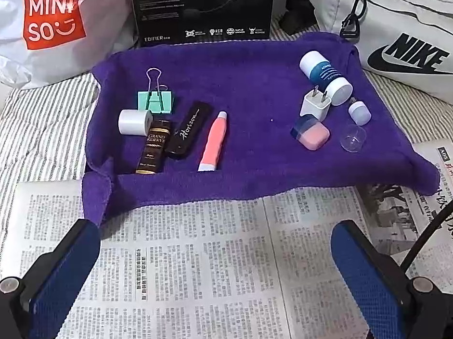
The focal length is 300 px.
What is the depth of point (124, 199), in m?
0.263
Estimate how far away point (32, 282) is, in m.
0.066
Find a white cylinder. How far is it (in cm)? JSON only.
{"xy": [134, 121], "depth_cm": 30.7}
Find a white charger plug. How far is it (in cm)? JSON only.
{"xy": [314, 105], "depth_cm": 31.5}
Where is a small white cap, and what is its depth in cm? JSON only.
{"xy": [359, 111], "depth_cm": 32.0}
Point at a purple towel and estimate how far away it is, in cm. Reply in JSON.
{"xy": [259, 75], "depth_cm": 39.0}
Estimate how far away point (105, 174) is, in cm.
24.7
